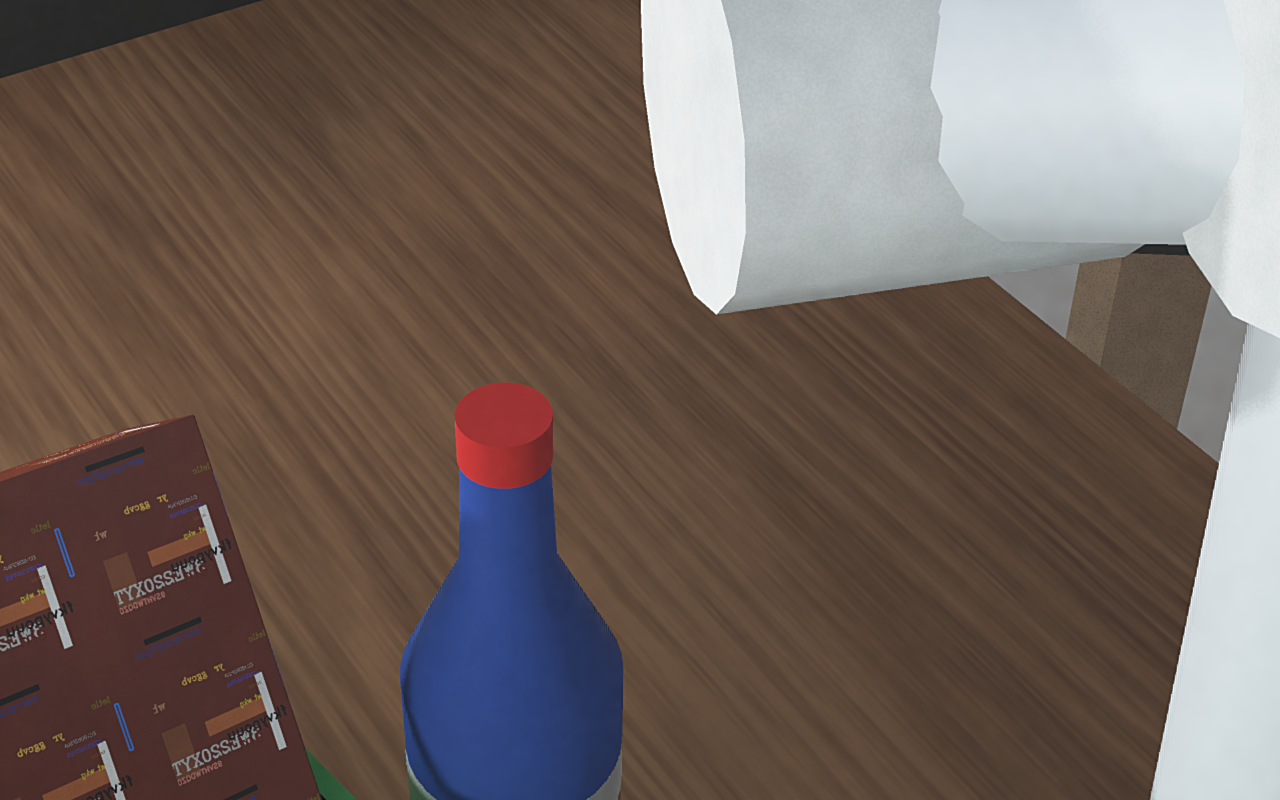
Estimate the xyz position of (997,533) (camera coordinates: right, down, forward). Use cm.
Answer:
(17.4, 6.5, 105.9)

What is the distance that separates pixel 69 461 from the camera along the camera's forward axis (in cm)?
65.5

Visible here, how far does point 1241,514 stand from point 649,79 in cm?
20.6

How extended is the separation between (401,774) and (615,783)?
20.5 centimetres

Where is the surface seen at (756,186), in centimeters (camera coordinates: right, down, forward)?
(2.9, -5.3, 54.0)

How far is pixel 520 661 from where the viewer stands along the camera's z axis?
2.306 ft

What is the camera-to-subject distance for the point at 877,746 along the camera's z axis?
0.958 metres

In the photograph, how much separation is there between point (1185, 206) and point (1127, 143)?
0.021 m

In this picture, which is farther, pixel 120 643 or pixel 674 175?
pixel 120 643

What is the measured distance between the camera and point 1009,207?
0.550 m

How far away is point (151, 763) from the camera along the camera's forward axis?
66.1 centimetres

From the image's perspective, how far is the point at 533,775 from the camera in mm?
721

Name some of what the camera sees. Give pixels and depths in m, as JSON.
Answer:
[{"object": "bottle", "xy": [510, 633], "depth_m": 0.699}]

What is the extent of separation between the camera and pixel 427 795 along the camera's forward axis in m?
0.747

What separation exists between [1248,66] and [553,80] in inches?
35.22

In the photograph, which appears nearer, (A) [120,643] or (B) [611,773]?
(A) [120,643]

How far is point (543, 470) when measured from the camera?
66.9cm

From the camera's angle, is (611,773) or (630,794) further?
(630,794)
